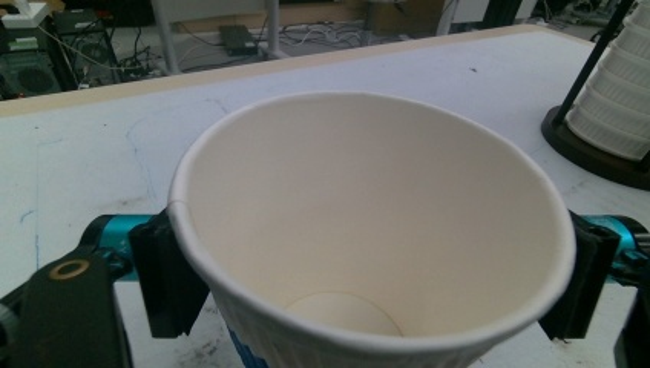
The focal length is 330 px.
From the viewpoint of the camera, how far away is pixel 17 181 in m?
0.192

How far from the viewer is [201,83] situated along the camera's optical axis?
0.304m

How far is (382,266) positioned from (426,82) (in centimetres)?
27.3

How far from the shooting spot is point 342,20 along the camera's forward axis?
2.688 metres

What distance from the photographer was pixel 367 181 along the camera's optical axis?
10.5 centimetres

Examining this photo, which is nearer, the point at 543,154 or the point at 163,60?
the point at 543,154

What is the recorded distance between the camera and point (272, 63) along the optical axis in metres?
0.351

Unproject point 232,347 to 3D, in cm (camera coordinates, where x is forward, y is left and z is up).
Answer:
(13.2, 3.7, -6.5)

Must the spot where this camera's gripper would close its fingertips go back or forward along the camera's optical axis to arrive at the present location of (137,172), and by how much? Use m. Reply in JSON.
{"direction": "forward", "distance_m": 0.092}

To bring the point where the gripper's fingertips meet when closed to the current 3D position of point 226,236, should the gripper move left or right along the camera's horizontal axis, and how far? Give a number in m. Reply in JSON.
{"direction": "left", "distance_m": 0.034}

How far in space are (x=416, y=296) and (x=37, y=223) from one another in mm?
190

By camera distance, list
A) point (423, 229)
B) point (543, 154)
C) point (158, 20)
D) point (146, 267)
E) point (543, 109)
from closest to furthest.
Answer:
point (146, 267) → point (423, 229) → point (543, 154) → point (543, 109) → point (158, 20)

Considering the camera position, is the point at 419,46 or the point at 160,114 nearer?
the point at 160,114

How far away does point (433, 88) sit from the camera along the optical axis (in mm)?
330

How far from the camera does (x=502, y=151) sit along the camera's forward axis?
0.085 meters

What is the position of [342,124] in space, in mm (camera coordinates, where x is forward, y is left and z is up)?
(99, -5, 17)

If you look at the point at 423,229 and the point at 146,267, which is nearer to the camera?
the point at 146,267

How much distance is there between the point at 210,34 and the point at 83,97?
7.298 feet

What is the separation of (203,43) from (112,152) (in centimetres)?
217.9

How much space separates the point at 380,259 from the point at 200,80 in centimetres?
26.5

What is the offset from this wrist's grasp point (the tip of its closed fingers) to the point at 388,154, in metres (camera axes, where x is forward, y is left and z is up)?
(-0.012, -0.010, 0.016)

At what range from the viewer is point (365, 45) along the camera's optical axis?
1572 millimetres

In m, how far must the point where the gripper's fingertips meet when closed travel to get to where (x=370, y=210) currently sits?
0.007

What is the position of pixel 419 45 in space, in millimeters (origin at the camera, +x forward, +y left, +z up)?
(427, -121, 179)

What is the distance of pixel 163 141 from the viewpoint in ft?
0.762

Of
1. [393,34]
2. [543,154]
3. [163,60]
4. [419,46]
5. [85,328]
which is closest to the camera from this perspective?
[85,328]

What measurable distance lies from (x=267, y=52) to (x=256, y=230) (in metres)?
1.983
